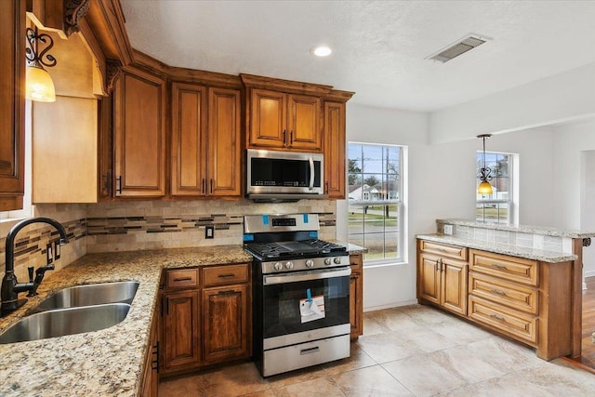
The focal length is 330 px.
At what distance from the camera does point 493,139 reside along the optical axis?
187 inches

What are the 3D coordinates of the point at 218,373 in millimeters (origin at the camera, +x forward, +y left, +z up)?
(2600, 632, -1390)

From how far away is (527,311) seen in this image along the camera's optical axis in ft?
9.57

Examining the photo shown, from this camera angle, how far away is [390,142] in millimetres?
4016

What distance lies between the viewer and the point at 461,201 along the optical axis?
4.46 metres

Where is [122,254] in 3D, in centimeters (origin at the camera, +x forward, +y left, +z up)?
(273, 146, -47)

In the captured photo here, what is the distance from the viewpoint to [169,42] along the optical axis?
2227 millimetres

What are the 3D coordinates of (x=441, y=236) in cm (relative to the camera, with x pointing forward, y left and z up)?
(402, -177, -47)

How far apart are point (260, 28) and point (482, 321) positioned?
11.2 ft

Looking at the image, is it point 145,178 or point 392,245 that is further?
point 392,245

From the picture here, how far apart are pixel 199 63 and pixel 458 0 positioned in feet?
6.08

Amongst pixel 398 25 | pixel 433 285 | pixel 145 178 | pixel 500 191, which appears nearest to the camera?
pixel 398 25

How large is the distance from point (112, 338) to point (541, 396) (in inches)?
109

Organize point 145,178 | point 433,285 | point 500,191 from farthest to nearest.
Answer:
1. point 500,191
2. point 433,285
3. point 145,178

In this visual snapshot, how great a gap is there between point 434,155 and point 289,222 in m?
2.26

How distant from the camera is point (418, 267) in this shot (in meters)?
4.16

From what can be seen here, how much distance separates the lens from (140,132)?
97.8 inches

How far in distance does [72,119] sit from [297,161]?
1721 millimetres

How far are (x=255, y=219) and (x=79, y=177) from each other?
153 cm

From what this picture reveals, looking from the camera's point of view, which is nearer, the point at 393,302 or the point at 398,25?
the point at 398,25

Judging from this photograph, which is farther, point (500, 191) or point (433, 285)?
point (500, 191)

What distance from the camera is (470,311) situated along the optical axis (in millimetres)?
3459

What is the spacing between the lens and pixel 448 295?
12.3 feet
